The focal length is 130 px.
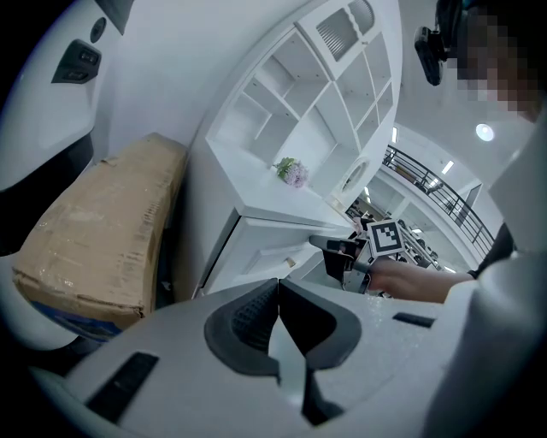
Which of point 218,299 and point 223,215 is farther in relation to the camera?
point 223,215

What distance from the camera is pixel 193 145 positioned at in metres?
0.458

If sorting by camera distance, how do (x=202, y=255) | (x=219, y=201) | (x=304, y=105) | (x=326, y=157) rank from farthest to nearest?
(x=326, y=157) > (x=304, y=105) > (x=202, y=255) > (x=219, y=201)

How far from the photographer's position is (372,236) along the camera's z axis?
0.671 ft

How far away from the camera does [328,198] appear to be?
154.0 centimetres

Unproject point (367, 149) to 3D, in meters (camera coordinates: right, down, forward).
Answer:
(1.254, -0.928, 1.407)

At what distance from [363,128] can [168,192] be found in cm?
137.0

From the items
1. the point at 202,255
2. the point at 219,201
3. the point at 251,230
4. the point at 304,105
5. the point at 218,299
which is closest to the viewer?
the point at 218,299

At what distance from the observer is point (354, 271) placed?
0.692 ft

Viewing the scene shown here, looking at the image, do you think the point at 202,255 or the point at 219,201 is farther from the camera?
the point at 202,255

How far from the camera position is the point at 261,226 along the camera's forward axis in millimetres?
172

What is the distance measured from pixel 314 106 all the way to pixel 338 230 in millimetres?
803

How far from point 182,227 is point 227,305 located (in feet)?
1.450

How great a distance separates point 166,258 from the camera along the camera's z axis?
64.0cm

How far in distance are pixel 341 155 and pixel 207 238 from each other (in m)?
1.204

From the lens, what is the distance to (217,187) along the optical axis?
201 millimetres

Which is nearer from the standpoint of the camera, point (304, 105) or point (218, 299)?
point (218, 299)

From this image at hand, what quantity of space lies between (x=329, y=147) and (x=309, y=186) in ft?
1.313

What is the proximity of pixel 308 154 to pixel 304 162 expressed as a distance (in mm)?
74

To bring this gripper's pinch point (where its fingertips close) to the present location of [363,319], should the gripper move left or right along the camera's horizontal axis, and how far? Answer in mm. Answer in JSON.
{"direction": "right", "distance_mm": 31}

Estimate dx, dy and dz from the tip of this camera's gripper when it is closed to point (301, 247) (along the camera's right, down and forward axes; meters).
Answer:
(0.060, 0.025, 0.218)

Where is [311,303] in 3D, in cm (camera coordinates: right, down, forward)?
(2.1, 4.9, 6.5)

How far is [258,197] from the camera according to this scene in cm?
18.2

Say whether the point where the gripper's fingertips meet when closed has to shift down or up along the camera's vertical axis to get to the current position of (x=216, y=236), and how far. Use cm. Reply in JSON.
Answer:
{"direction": "up", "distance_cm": 2.5}

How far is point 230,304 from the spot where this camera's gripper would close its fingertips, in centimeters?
5.8

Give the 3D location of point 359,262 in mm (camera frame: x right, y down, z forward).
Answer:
(150, 80, 200)

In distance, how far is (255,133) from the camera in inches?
24.93
